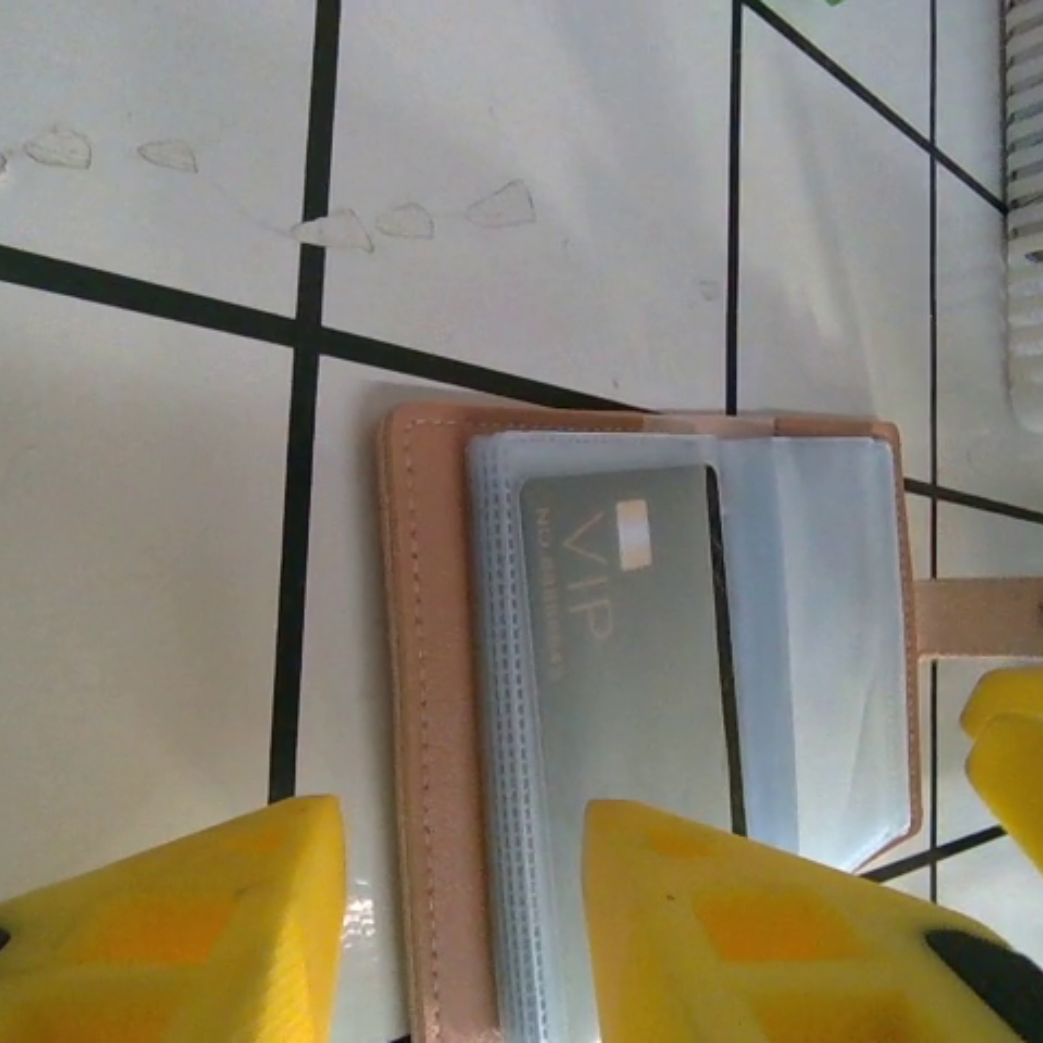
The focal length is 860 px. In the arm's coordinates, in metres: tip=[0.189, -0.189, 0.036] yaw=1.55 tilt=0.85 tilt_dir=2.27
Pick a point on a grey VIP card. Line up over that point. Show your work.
Grey VIP card: at (626, 652)
Going straight down, the gripper lands at: (320, 789)
Error right in the image ≈ 0.048 m
Error up in the image ≈ 0.017 m
Image right, in the arm's axes = (cos(yaw), sin(yaw)) = (cos(1.55), sin(1.55)) = (0.021, 1.000)
Image up, in the arm's axes = (-sin(yaw), cos(yaw)) = (-1.000, 0.021)
Move = error right × image right + error up × image up = 0.048 × (0.021, 1.000) + 0.017 × (-1.000, 0.021) = (-0.016, 0.048) m
Target = tip + move = (0.189, -0.189) + (-0.016, 0.048) = (0.173, -0.141) m
Length of the move = √((-0.016)² + 0.048²) = 0.051 m
Lined up to begin with (within 0.02 m)? 0.051 ≥ 0.02, so no
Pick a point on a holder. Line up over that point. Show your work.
Holder: at (426, 718)
Going straight down, the gripper lands at: (320, 789)
Error right in the image ≈ 0.014 m
Error up in the image ≈ 0.009 m
Image right, in the arm's axes = (cos(yaw), sin(yaw)) = (cos(1.55), sin(1.55)) = (0.021, 1.000)
Image up, in the arm's axes = (-sin(yaw), cos(yaw)) = (-1.000, 0.021)
Move = error right × image right + error up × image up = 0.014 × (0.021, 1.000) + 0.009 × (-1.000, 0.021) = (-0.009, 0.014) m
Target = tip + move = (0.189, -0.189) + (-0.009, 0.014) = (0.180, -0.175) m
Length of the move = √((-0.009)² + 0.014²) = 0.017 m
Lined up to begin with (within 0.02 m)? 0.017 < 0.02, so yes
